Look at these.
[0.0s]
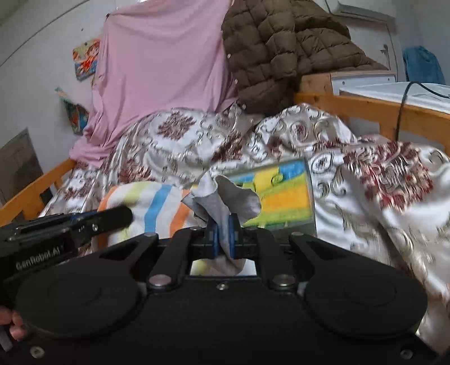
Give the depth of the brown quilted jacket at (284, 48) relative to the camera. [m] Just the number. 0.71
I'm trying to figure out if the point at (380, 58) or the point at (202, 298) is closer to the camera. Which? point at (202, 298)
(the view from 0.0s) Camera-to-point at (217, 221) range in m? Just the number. 0.12
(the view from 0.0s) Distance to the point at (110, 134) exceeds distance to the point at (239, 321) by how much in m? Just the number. 0.98
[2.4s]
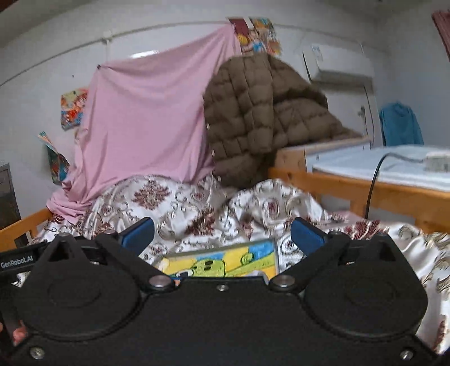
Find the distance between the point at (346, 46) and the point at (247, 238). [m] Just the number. 2.18
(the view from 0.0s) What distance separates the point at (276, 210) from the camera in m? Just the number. 0.42
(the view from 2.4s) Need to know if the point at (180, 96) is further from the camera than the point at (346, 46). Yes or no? No.
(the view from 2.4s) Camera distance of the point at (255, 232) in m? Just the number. 0.62
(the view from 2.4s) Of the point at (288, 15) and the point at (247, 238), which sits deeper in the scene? point at (288, 15)
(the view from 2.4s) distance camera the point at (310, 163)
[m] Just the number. 0.66
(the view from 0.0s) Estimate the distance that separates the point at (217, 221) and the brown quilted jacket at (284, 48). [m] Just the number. 0.83
